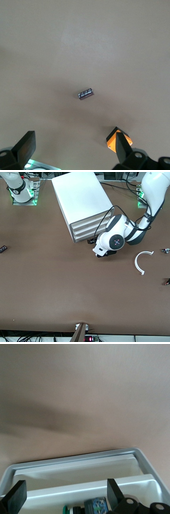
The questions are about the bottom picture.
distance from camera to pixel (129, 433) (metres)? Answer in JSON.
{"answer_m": 0.274}

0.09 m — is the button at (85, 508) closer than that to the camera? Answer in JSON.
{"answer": false}

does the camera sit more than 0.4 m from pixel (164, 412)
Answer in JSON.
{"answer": false}

